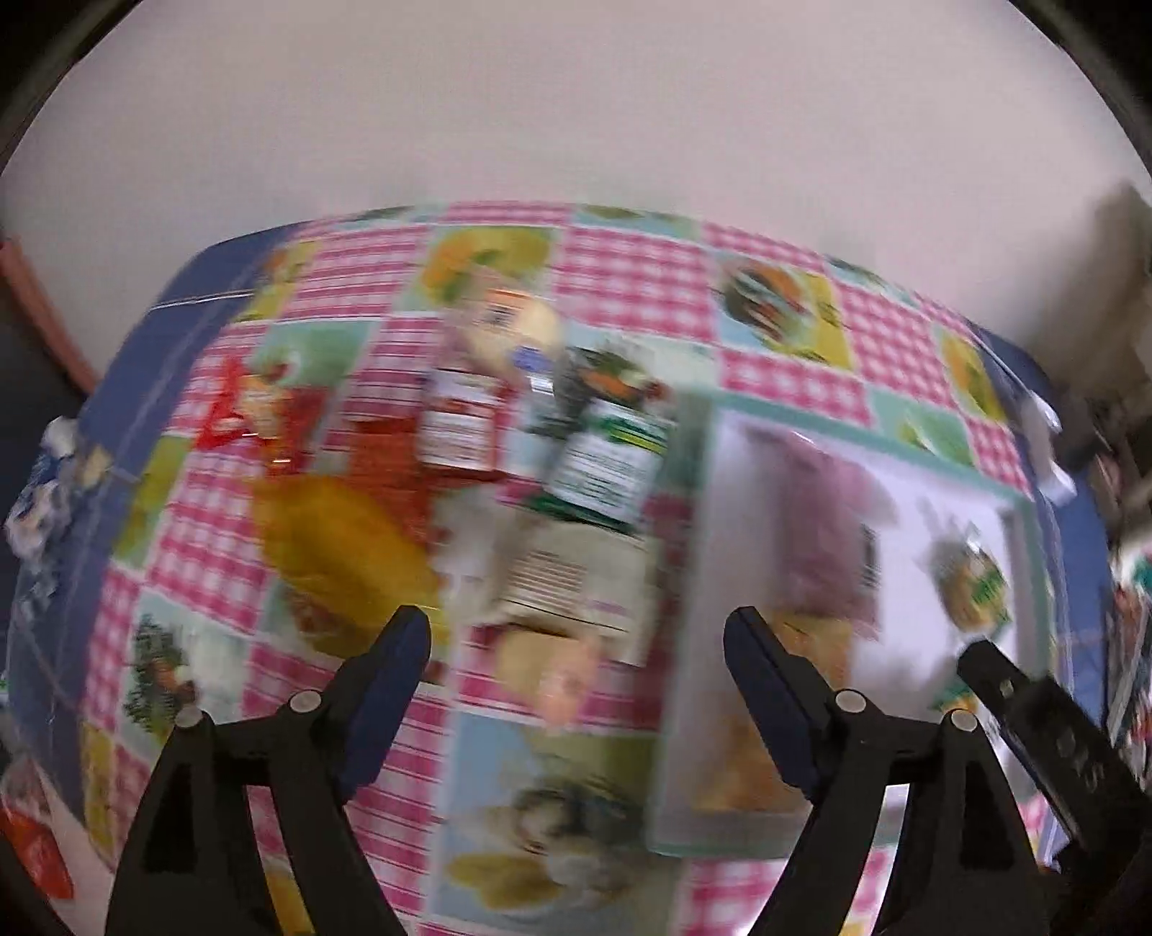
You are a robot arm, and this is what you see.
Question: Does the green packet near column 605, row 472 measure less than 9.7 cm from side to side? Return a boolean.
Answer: True

